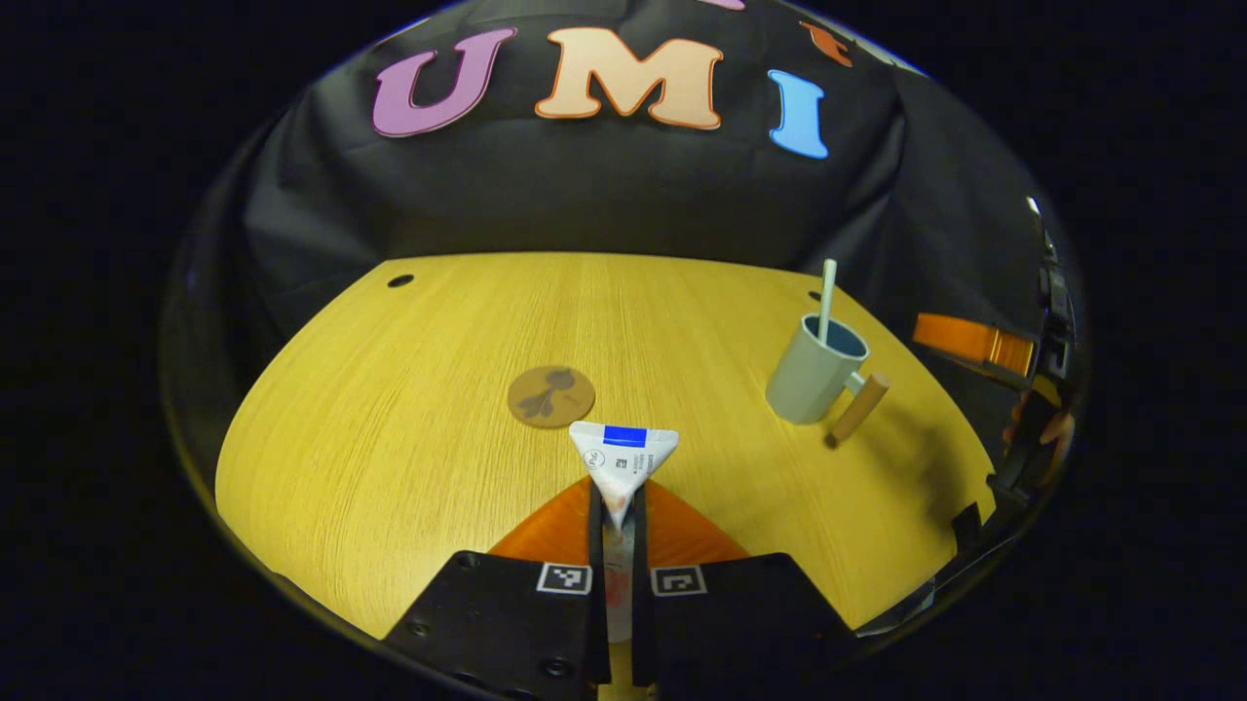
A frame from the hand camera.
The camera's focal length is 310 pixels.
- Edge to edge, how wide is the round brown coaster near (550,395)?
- Something like 8.2 centimeters.
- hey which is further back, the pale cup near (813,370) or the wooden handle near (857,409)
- The pale cup is more distant.
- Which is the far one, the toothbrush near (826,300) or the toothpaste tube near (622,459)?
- The toothbrush, by depth.
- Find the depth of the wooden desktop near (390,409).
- About 24.3 centimeters from the camera.
